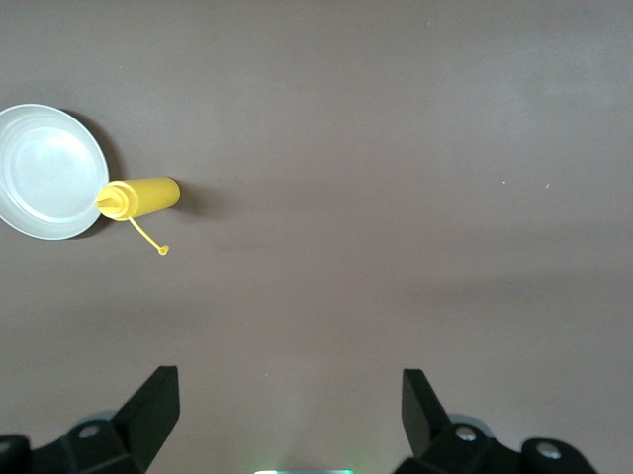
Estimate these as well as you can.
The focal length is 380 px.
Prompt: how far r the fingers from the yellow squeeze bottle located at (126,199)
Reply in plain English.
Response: The yellow squeeze bottle located at (126,199) sits 0.361 m from the gripper's fingertips.

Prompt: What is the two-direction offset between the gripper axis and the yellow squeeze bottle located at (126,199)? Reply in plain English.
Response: The alignment correction needed for the yellow squeeze bottle located at (126,199) in the tool frame is 0.208 m to the left and 0.072 m up.

